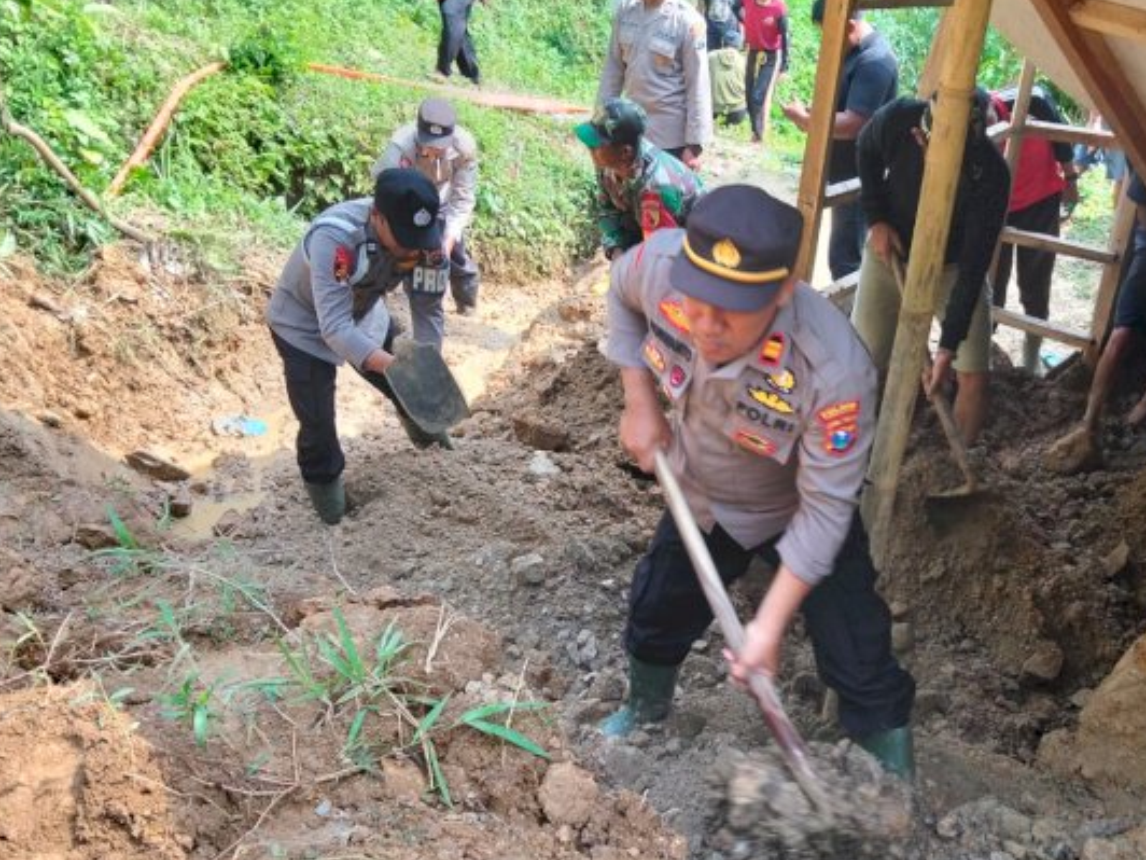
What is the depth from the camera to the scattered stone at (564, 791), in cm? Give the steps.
Opposite edges: (568, 761), (568, 828)
Actual size parallel to the image plane ≈ 16.0 cm
Size in the image = 828 − 761 = 67 px
Focal length ≈ 1160 px
Depth = focal length × actual size ÷ size in the image = 1160 × 16.0 ÷ 67 = 277.0 cm
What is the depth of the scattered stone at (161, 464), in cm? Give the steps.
Opposite edges: (125, 456), (189, 478)
Actual size parallel to the image plane ≈ 32.1 cm
Size in the image = √((189 − 125)² + (478 − 456)²) = 68 px
Depth = focal length × actual size ÷ size in the image = 1160 × 32.1 ÷ 68 = 547.6 cm
